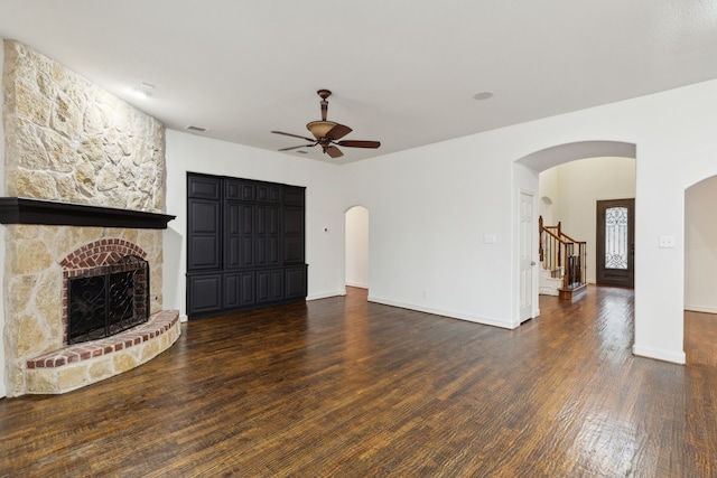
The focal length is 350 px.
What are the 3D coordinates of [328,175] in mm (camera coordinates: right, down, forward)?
(-635, -1367, 7547)

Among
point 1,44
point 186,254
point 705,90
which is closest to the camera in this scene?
point 1,44

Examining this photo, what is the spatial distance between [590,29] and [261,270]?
18.3 ft

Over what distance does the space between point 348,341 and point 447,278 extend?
220 cm

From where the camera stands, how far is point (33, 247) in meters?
3.08

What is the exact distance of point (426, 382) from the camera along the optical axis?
321 cm

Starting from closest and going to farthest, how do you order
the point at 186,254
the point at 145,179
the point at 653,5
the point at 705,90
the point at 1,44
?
the point at 653,5 < the point at 1,44 < the point at 705,90 < the point at 145,179 < the point at 186,254

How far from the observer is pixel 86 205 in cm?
346

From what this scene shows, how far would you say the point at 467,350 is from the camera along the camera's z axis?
4.07 meters

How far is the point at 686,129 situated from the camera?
144 inches

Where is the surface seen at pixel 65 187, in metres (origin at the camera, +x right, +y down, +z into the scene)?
(-2.85, -0.50, 3.43)

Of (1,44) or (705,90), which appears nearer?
(1,44)

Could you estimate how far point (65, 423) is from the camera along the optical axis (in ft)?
8.26

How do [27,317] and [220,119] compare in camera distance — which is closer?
[27,317]

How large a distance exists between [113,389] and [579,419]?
12.4 ft

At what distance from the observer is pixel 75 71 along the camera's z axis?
3457 millimetres

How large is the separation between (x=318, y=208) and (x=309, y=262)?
1139mm

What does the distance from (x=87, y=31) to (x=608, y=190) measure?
10.8 meters

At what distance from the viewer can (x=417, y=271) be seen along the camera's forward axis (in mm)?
6234

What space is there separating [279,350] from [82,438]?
1.95 meters

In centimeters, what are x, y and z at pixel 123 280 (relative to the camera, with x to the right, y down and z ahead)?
(-277, 49, 416)

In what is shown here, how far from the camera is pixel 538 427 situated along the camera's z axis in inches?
97.4
